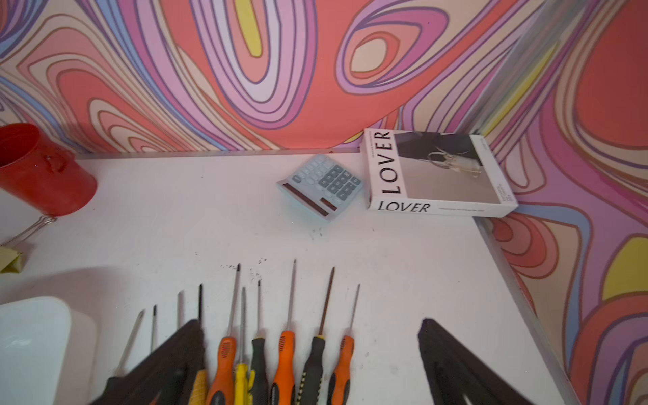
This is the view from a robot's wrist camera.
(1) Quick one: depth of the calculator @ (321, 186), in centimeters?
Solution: 44.0 centimeters.
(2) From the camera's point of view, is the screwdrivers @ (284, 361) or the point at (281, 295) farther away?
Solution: The point at (281, 295).
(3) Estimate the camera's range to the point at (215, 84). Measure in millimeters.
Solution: 423 millimeters.
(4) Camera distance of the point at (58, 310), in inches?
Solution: 10.8 inches.
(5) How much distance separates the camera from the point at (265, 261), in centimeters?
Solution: 37.9 centimeters.
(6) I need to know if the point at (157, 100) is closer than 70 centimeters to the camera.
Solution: Yep.
